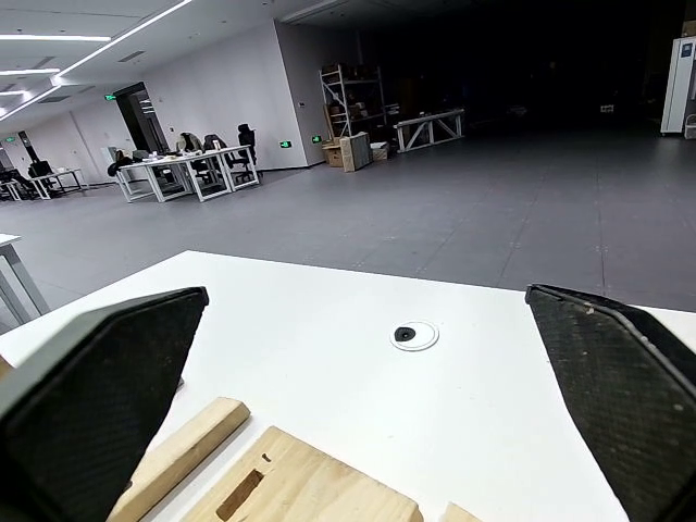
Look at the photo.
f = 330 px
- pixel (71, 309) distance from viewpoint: 66.2 cm
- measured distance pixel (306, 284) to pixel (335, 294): 7.6 cm
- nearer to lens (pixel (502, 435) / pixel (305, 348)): pixel (502, 435)
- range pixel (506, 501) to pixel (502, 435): 5.2 cm
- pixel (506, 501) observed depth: 22.4 cm
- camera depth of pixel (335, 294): 52.5 cm
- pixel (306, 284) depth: 57.6 cm
